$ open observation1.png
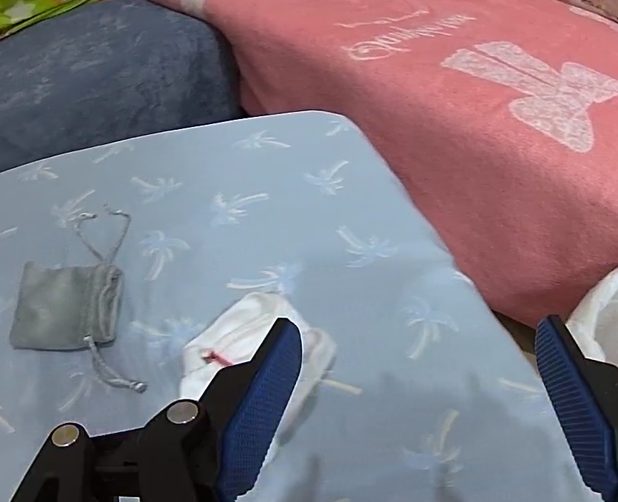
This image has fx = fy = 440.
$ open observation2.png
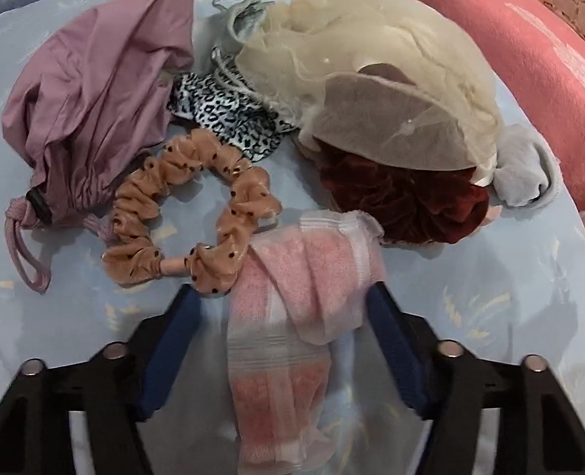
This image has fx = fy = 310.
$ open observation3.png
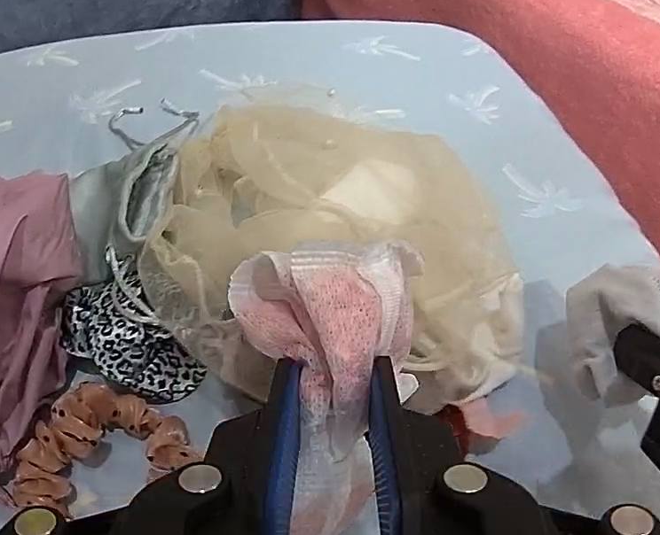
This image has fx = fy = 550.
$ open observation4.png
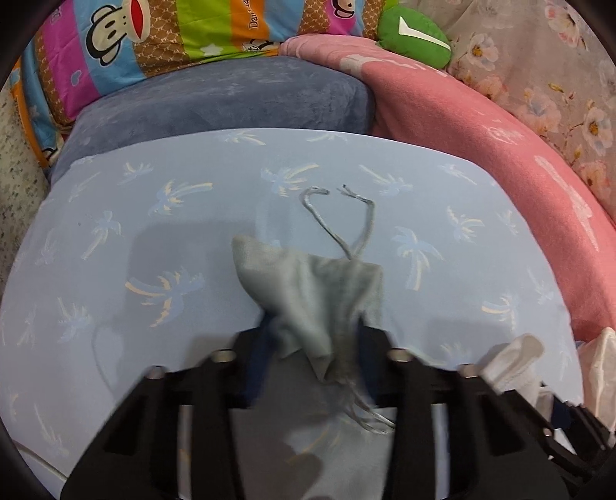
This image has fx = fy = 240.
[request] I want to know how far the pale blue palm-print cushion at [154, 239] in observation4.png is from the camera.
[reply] 13.9 cm
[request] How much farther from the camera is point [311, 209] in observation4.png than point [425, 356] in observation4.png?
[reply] 5.1 cm
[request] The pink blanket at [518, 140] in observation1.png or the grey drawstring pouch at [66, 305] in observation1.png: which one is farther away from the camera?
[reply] The pink blanket
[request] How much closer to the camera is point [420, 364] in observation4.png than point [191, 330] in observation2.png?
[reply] 3.3 cm
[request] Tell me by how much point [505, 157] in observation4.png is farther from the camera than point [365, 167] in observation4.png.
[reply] 5.9 cm
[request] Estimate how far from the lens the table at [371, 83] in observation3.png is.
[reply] 35.6 cm
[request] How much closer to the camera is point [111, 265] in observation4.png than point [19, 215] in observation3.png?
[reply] 4.3 cm
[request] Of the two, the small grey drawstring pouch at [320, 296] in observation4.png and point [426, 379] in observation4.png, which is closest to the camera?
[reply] Point [426, 379] in observation4.png
